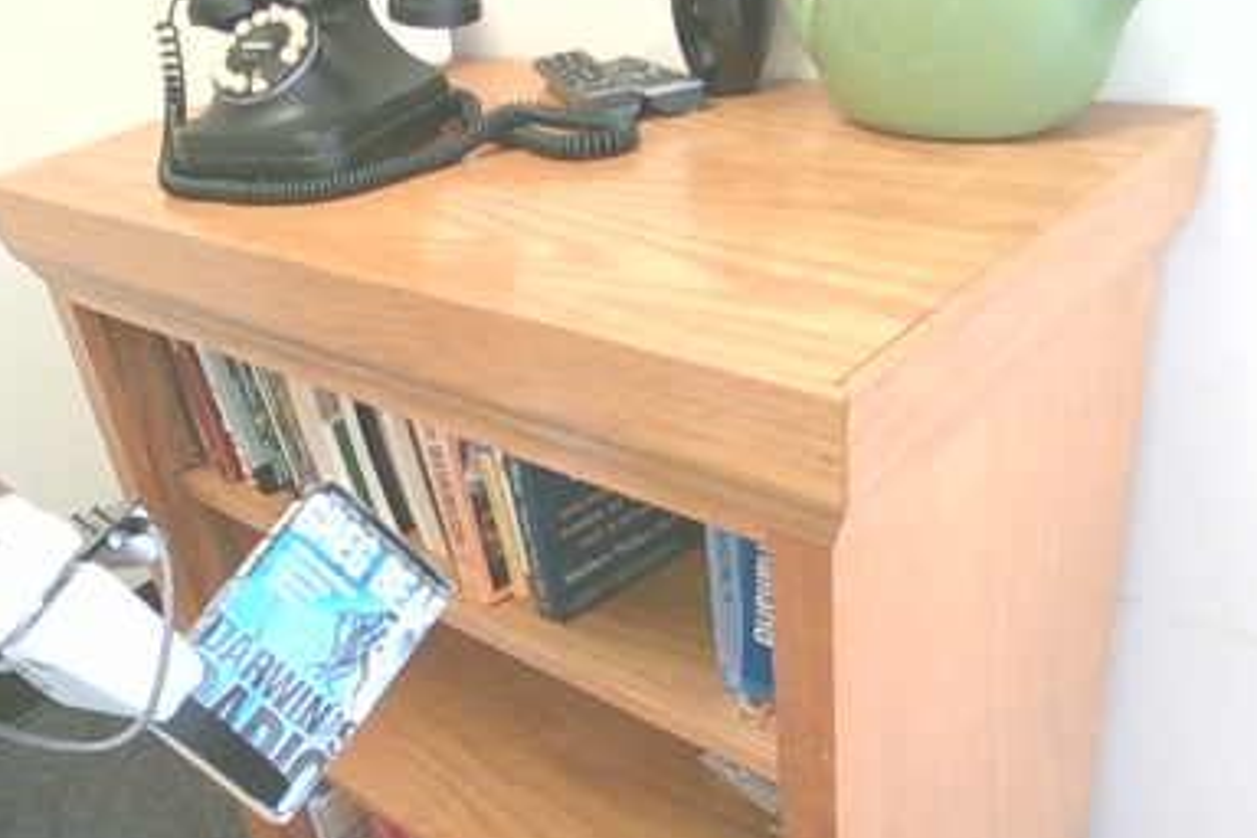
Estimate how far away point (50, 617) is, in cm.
59.0
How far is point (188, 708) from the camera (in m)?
0.68
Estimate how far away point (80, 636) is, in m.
0.59
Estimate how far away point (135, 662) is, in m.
0.60
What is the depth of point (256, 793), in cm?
70.9
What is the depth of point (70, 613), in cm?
59.1
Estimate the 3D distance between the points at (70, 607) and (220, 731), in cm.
13.3
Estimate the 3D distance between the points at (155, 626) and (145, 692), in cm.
3.1
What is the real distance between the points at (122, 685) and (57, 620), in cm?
4.2
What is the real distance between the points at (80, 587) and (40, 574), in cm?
1.8
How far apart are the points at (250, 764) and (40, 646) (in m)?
0.16
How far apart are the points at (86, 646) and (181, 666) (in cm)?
4.4
